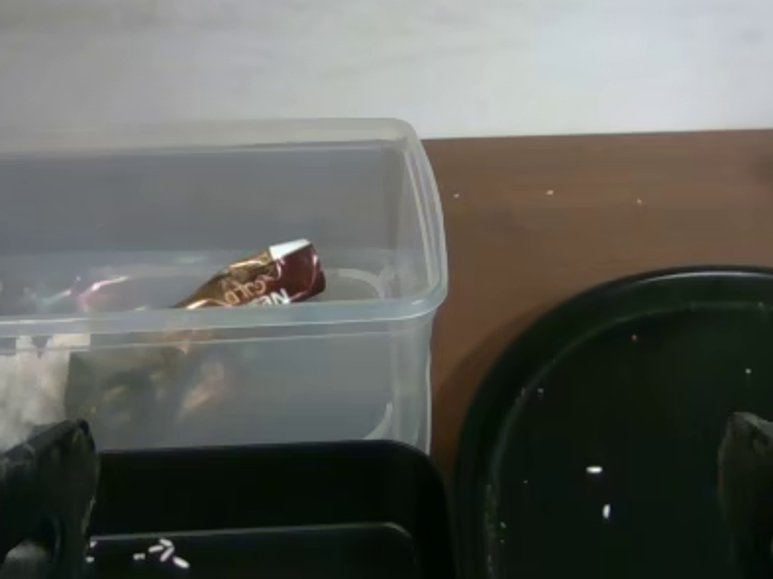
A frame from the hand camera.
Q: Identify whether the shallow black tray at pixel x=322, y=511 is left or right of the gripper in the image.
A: left
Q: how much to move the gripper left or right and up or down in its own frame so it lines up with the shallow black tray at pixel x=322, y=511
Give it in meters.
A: 0.037 to the left / 0.151 down
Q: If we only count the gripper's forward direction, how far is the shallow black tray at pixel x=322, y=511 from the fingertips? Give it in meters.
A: 0.115
